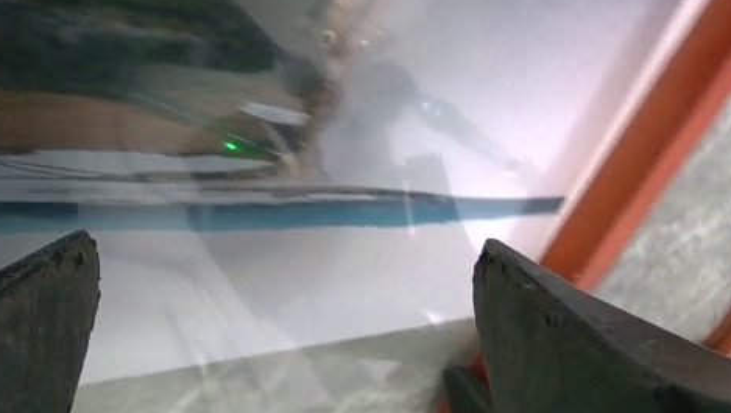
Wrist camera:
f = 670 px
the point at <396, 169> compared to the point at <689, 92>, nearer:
the point at <396, 169>
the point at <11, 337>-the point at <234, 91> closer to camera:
the point at <11, 337>
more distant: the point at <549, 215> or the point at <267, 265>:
the point at <549, 215>
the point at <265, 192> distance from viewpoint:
7.3 inches
